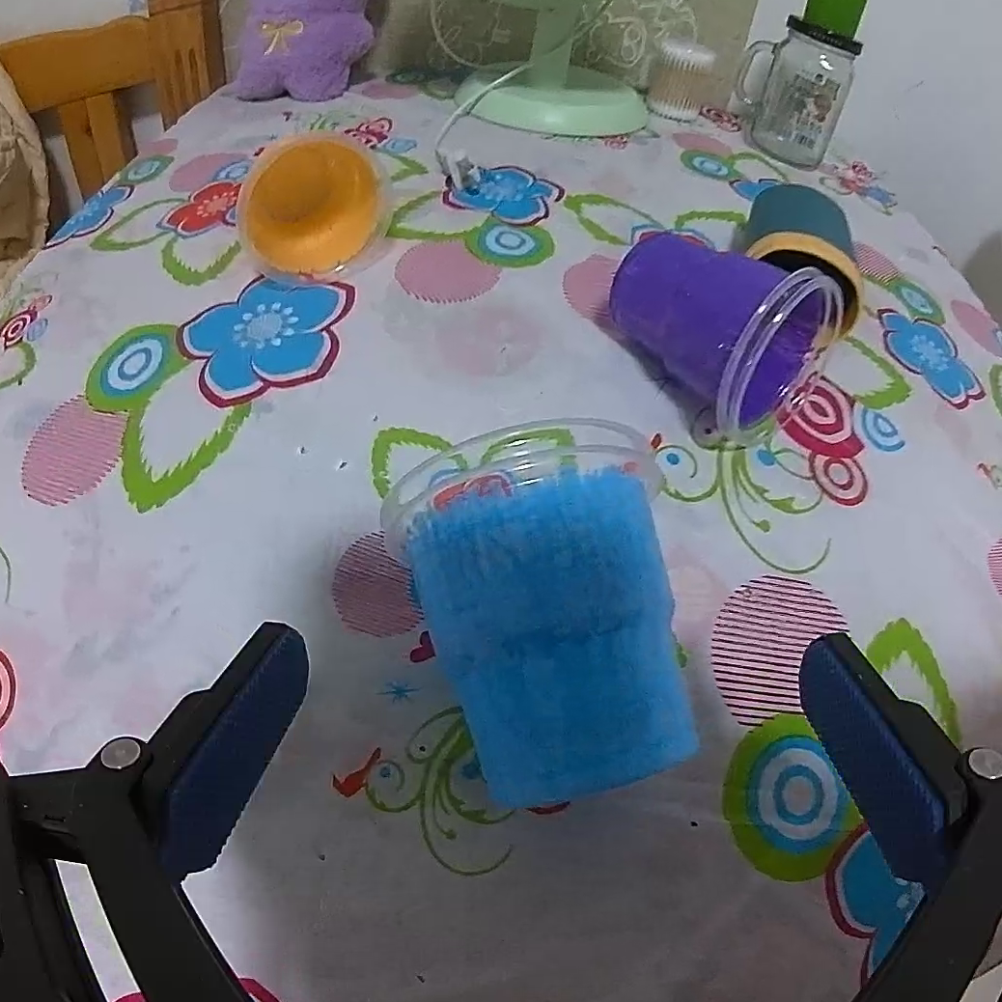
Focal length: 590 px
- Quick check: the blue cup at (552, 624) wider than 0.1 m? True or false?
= false
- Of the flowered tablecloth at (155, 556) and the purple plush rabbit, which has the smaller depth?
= flowered tablecloth
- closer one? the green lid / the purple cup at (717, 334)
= purple cup
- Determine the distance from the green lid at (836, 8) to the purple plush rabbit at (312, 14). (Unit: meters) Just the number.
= 0.453
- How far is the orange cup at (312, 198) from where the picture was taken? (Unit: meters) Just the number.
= 0.283
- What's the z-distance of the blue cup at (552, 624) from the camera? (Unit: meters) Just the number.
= 0.120
